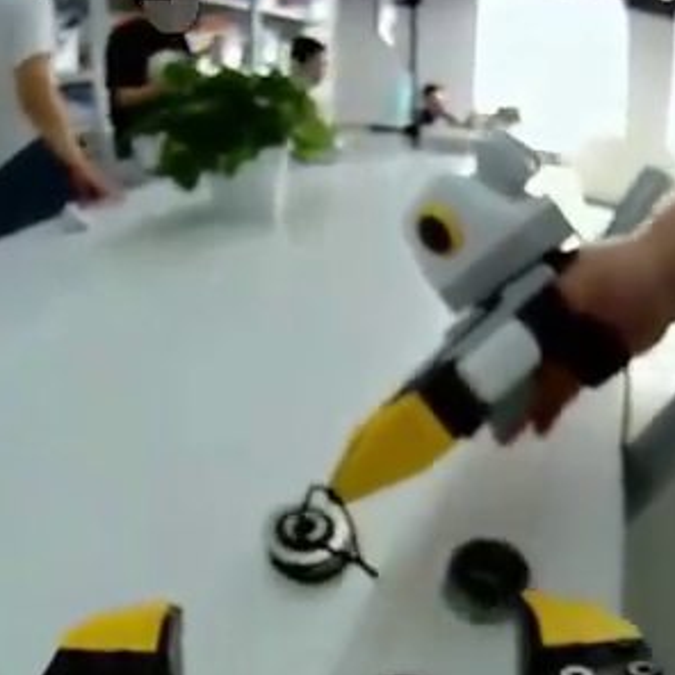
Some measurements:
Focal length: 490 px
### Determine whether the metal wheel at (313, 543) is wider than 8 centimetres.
No

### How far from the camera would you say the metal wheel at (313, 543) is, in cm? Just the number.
22.5

